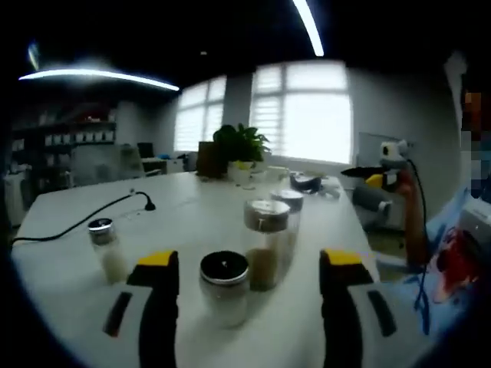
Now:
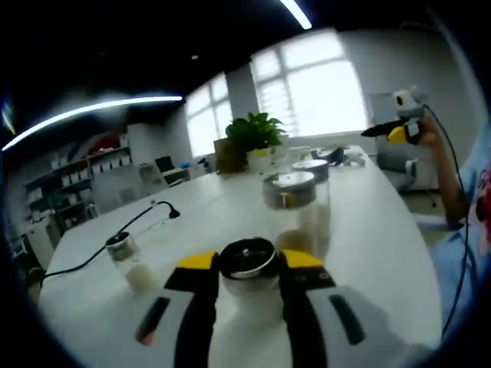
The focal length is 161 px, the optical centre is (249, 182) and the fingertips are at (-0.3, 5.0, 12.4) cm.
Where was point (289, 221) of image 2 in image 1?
[260, 241]
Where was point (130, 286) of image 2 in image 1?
[104, 271]
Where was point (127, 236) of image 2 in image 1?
[110, 223]
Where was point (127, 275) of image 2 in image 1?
[103, 260]
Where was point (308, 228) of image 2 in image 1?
[275, 250]
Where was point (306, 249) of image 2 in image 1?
[270, 268]
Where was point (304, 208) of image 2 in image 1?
[276, 234]
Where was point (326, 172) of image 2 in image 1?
[301, 203]
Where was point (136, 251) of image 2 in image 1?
[115, 239]
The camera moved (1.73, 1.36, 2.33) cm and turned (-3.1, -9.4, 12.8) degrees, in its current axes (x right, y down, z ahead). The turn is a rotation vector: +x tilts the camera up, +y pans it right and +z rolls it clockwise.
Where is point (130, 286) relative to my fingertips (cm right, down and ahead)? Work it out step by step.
Match in image 1: (104, 271)
Lens distortion: too large to triangulate
Depth ≈ 14.3 cm
Right of the camera ≈ -17.0 cm
Down from the camera ≈ 14.9 cm
Offset = (right, down, depth) − fingertips = (-17.0, 14.9, 14.3) − (-0.3, 5.0, 12.4) = (-16.7, 9.9, 1.9) cm
Would closing now pinch that exact spot? no
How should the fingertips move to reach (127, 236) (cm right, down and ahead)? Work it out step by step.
Match in image 1: (110, 223)
Lens distortion: too large to triangulate
Depth ≈ 15.7 cm
Right of the camera ≈ -16.1 cm
Down from the camera ≈ 7.2 cm
Offset = (right, down, depth) − fingertips = (-16.1, 7.2, 15.7) − (-0.3, 5.0, 12.4) = (-15.8, 2.2, 3.3) cm
Would closing now pinch that exact spot? no
